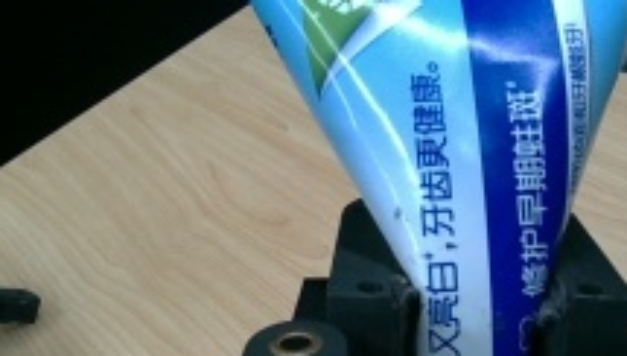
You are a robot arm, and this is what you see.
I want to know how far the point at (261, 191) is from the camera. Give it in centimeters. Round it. I'd say 44 cm.
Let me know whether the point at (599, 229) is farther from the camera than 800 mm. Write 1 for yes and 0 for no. 0
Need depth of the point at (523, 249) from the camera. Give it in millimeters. 76 mm.
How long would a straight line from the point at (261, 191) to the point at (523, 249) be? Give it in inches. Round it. Roughly 15 in in a straight line.
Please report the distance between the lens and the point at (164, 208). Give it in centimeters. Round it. Its depth is about 46 cm.
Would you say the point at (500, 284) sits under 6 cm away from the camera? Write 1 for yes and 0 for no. 0
